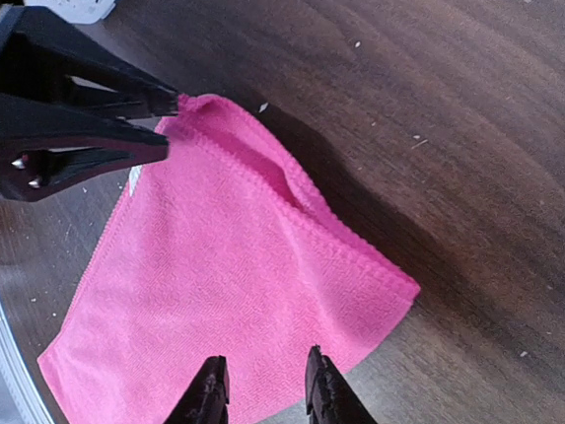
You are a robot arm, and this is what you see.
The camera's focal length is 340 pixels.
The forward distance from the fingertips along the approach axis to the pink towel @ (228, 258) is 6.3cm.
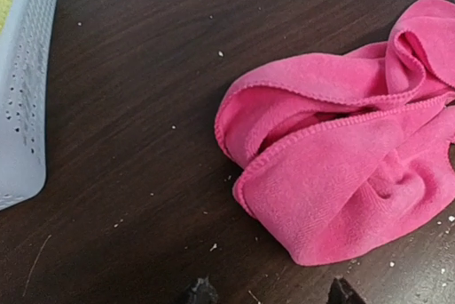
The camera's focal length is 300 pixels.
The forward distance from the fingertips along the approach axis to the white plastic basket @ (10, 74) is 7.4cm.
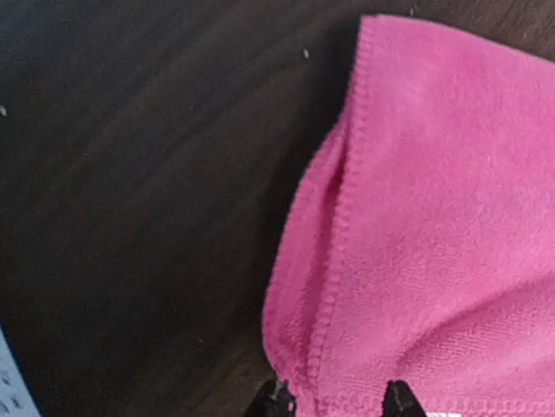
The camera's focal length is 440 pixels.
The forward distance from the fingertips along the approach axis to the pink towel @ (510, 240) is 5.8cm.
